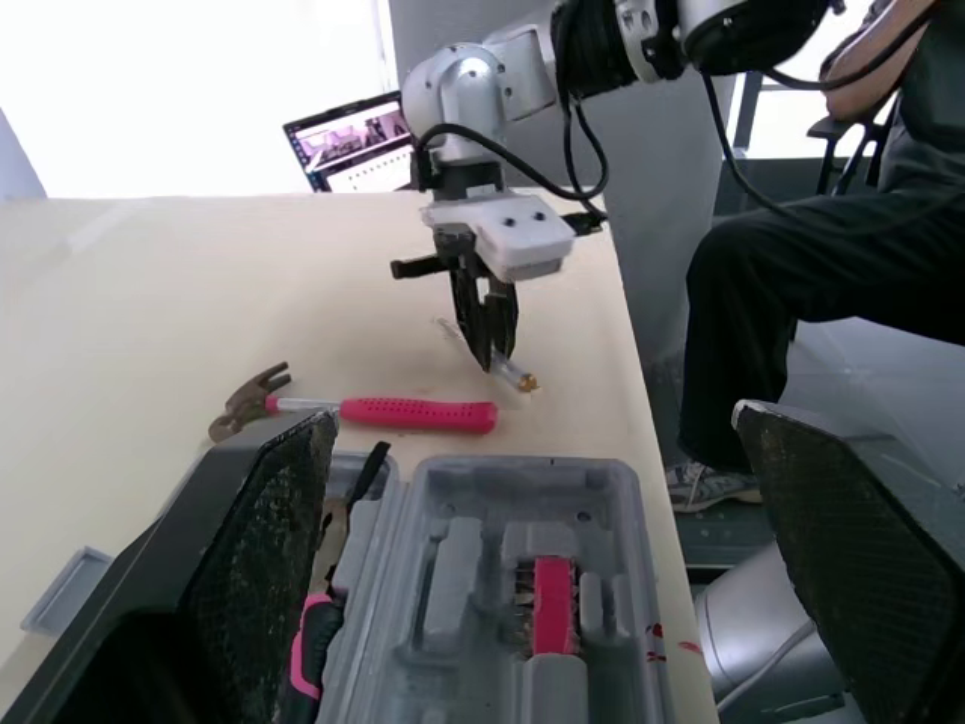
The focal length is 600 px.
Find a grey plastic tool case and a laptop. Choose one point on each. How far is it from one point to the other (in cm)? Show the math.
Grey plastic tool case: pixel (430, 644), depth ≈ 24.1 cm
Laptop: pixel (353, 150), depth ≈ 99.7 cm
Gap across the image ≈ 52.0 cm
Depth gap = 99.7 - 24.1 = 75.6 cm
Straight-line distance = √(gap across the image² + depth gap²) = √(52.0² + 75.6²) = 91.8 cm
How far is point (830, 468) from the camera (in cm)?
7.8
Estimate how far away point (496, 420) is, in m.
0.364
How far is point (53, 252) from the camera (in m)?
0.636
